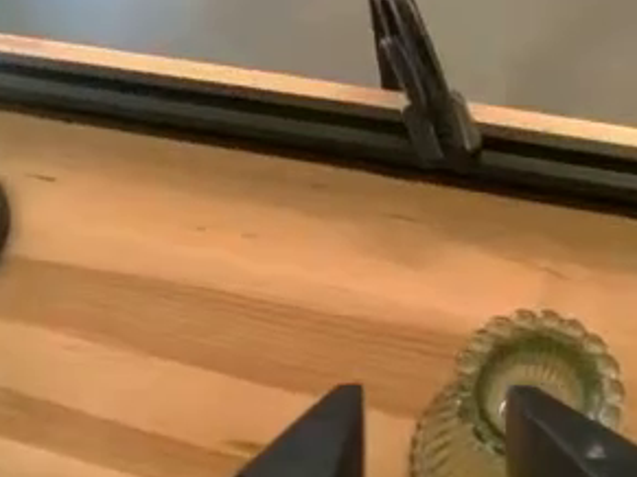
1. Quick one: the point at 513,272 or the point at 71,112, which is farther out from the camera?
the point at 71,112
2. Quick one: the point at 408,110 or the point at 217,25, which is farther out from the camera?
the point at 217,25
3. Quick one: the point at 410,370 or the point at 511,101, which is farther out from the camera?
the point at 511,101
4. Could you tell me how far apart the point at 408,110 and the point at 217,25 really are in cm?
approx. 145 cm
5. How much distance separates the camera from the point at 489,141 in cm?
approx. 27 cm
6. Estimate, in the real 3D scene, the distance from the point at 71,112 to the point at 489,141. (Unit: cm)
approx. 20 cm
